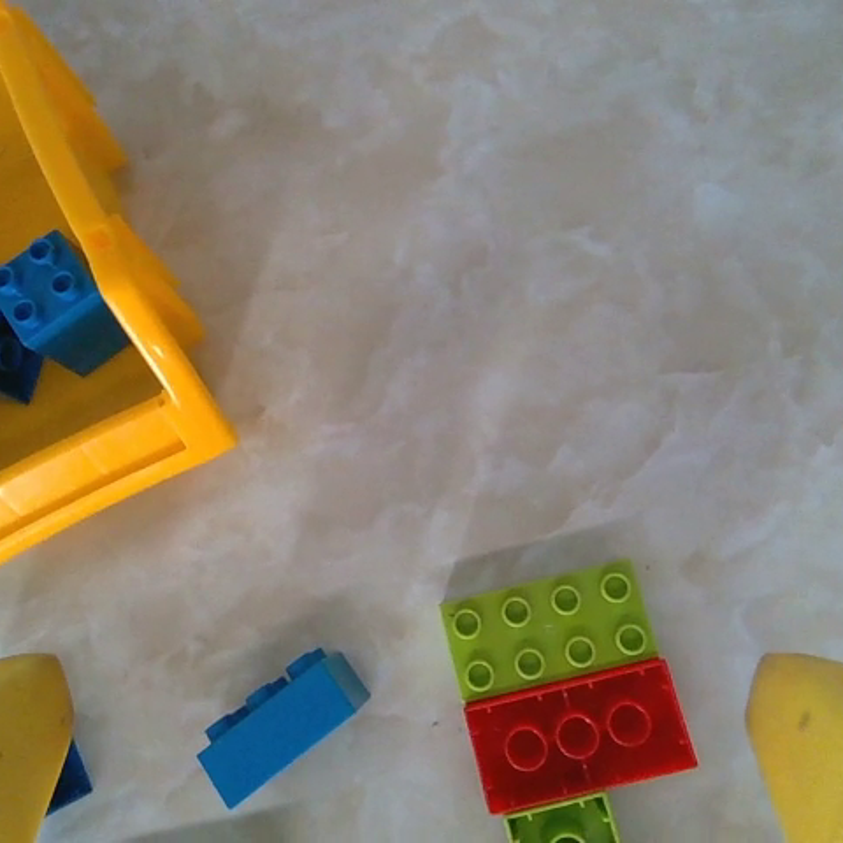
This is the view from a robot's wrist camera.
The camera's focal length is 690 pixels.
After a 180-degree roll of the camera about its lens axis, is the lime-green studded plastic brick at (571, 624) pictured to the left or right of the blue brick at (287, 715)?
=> Left
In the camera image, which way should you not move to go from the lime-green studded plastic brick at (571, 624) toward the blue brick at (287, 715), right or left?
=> Right
